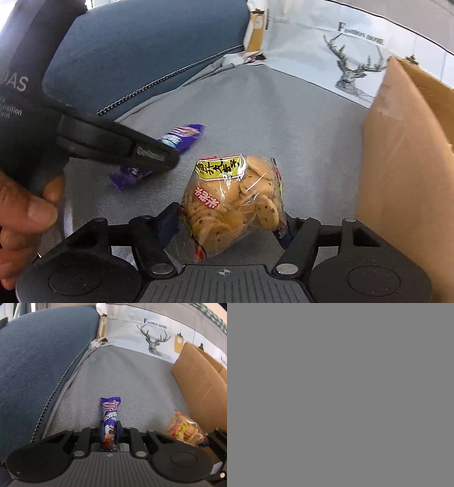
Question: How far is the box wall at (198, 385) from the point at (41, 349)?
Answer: Roughly 0.325 m

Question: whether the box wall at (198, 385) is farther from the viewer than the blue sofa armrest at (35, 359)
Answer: Yes

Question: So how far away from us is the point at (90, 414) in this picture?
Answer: Roughly 0.179 m

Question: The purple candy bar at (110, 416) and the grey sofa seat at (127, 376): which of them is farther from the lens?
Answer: The grey sofa seat

